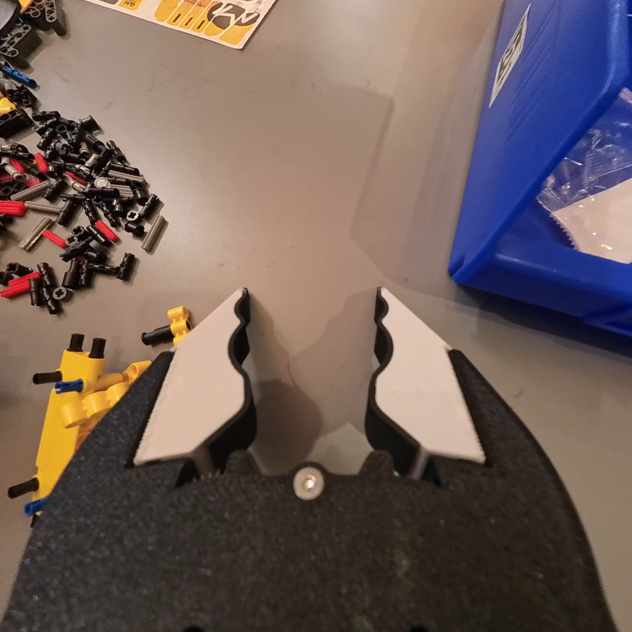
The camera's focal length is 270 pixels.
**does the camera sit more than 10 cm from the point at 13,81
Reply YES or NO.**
YES.

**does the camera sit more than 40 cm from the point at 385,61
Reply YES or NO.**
NO.

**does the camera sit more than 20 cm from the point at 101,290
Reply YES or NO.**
NO.

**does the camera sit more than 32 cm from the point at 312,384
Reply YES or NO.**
NO.

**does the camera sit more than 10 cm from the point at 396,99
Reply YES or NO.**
YES.

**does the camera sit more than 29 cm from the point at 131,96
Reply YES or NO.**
NO.

